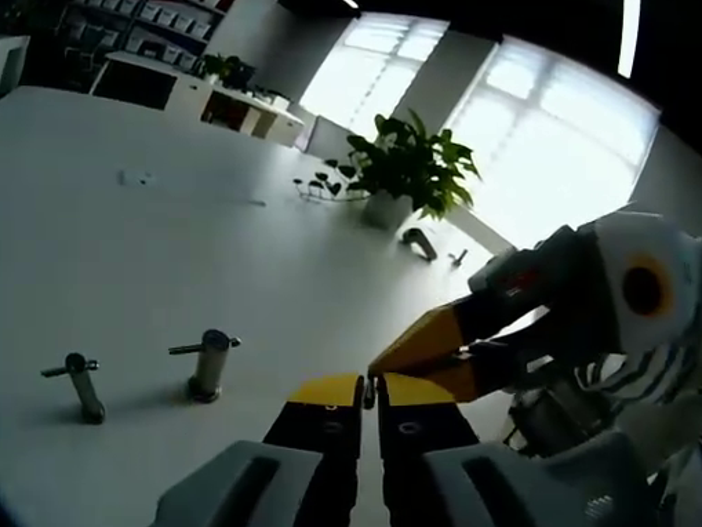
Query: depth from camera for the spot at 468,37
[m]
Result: 2.15
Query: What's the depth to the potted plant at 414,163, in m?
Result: 0.78
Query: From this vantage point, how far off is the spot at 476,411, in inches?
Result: 13
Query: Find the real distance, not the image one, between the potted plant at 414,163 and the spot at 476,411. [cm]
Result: 66
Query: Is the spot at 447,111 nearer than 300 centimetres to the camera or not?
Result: Yes.
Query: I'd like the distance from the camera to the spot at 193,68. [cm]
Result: 338
